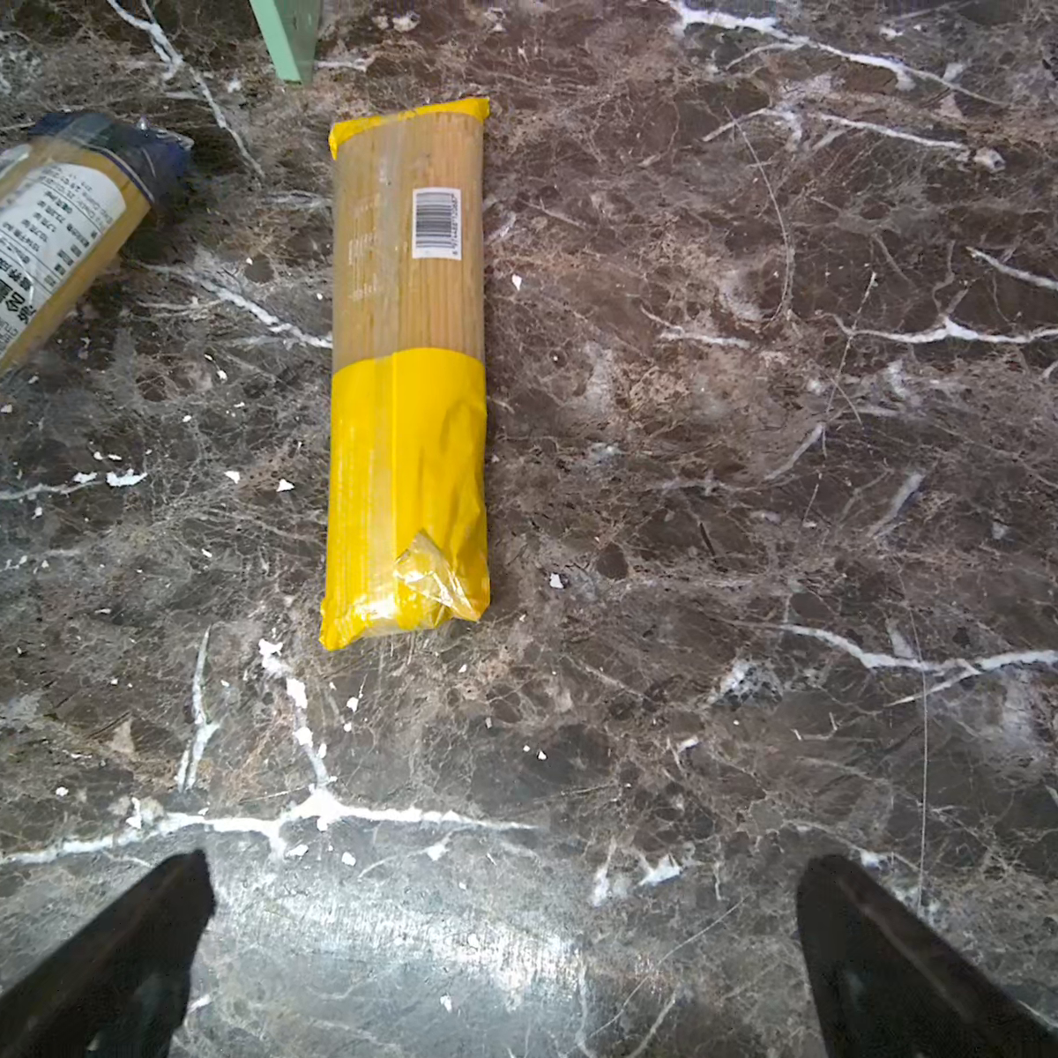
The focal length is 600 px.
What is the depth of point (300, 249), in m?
0.337
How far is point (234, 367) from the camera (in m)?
0.325
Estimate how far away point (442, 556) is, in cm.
26.7
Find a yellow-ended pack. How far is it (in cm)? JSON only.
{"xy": [405, 534], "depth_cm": 26.9}
